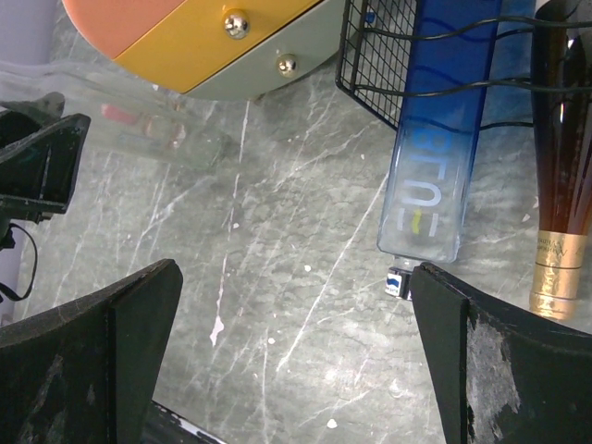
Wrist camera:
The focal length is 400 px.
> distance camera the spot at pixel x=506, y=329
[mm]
around 80 mm
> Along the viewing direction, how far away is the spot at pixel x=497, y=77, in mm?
around 339 mm
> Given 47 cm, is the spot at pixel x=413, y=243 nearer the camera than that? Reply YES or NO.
YES
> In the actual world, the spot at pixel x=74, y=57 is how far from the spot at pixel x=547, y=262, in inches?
around 30.9 in
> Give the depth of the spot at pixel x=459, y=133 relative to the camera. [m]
around 0.291 m
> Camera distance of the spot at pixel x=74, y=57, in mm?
around 713 mm
